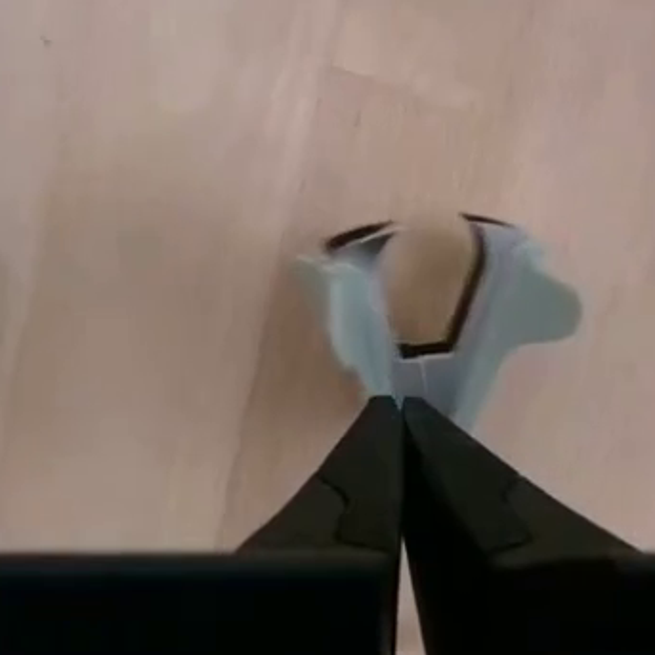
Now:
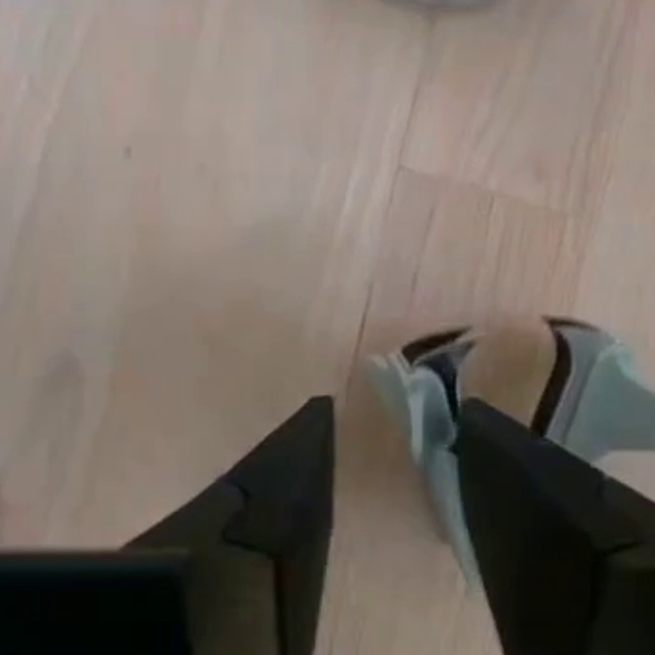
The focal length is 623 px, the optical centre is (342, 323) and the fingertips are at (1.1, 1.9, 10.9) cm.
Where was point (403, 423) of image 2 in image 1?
[325, 320]
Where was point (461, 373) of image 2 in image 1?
[381, 262]
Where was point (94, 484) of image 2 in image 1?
[25, 378]
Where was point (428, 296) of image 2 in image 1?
[353, 193]
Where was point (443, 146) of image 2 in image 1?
[374, 45]
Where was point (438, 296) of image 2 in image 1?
[363, 193]
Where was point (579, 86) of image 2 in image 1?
out of view
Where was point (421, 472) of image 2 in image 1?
[344, 366]
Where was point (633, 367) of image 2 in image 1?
[545, 262]
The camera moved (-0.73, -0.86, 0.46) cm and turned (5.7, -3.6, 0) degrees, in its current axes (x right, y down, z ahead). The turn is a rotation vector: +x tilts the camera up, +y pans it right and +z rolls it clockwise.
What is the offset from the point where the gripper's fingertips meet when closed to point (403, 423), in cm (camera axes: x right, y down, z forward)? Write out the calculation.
Same point in image 1: (325, 320)
Lens distortion: small
Without the rotation = (325, 320) rotated by (-5.7, 3.6, 0) degrees = (364, 382)
Disparity in y = 382 - 423 = -41 px
Pixels from centre = 382 - 323 = 59 px
Depth = (focal length * move down - pixels from centre * move ahead) / disparity = (623 * (-0.86) - 59 * 0.46) / (-41) = (-535.78 - 27.14) / (-41) = -562.92 / (-41) = 13.7 cm
Right of the camera = (x - centre x) * depth / focal length = (403 - 342) * 13.7 / 623 = 1.3 cm
Down from the camera = (y - centre y) * depth / focal length = (423 - 323) * 13.7 / 623 = 2.2 cm
Offset = (right, down, depth) - fingertips = (1.3, 2.2, 13.7) - (1.1, 1.9, 10.9) = (0.2, 0.3, 2.8) cm
Between the fingers? no
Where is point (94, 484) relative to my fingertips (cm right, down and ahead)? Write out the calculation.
Same point in image 1: (25, 378)
Lens distortion: small
Without the rotation = (25, 378) rotated by (-5.7, 3.6, 0) degrees = (69, 439)
Disparity in y = 439 - 484 = -45 px
Pixels from centre = 439 - 323 = 116 px
Depth = (focal length * move down - pixels from centre * move ahead) / disparity = (623 * (-0.86) - 116 * 0.46) / (-45) = (-535.78 - 53.36) / (-45) = -589.14 / (-45) = 13.1 cm
Right of the camera = (x - centre x) * depth / focal length = (94 - 342) * 13.1 / 623 = -5.2 cm
Down from the camera = (y - centre y) * depth / focal length = (484 - 323) * 13.1 / 623 = 3.4 cm
Offset = (right, down, depth) - fingertips = (-5.2, 3.4, 13.1) - (1.1, 1.9, 10.9) = (-6.3, 1.5, 2.2) cm
Between the fingers? no
